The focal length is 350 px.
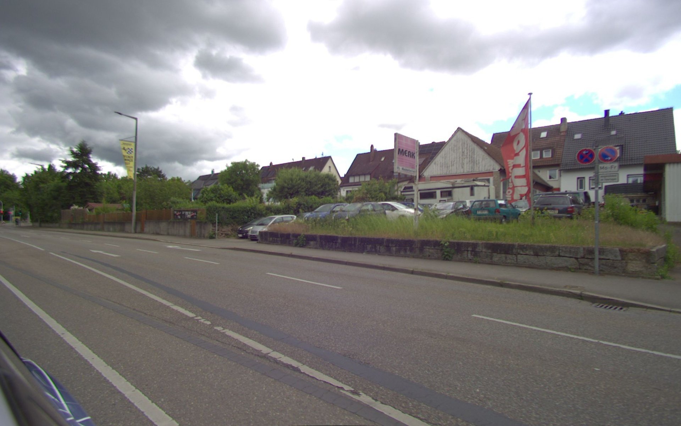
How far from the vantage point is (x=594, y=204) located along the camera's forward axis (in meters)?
13.5

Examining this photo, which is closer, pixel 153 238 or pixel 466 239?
pixel 466 239

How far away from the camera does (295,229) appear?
18163 mm

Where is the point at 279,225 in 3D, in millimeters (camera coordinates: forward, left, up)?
(19387, 3064, -739)

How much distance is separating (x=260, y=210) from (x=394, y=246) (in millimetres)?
17708

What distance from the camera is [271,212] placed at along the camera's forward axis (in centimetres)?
2987

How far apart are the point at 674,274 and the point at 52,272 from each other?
1625cm

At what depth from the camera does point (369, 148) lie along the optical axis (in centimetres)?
5915

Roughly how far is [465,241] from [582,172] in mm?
36423

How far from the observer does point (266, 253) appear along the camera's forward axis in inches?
609

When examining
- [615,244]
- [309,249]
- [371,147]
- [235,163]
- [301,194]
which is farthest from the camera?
[235,163]

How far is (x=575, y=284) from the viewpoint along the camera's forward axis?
25.1 ft

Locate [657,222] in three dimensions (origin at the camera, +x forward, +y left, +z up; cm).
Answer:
(1411, -1286, -43)

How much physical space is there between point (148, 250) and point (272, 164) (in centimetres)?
6169

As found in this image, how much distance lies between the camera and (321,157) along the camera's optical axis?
68.8 meters

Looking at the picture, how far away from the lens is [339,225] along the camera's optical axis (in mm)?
17097

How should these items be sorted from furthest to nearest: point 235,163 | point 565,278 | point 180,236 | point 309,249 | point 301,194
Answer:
point 235,163, point 301,194, point 180,236, point 309,249, point 565,278

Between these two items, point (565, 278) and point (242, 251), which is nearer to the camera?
point (565, 278)

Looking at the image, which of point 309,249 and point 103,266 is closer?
point 103,266

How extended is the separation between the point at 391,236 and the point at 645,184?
28.3m

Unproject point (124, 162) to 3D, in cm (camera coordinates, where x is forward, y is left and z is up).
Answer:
(3452, 2053, 468)

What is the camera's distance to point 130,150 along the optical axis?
34.7 m

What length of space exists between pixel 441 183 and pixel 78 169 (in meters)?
56.0
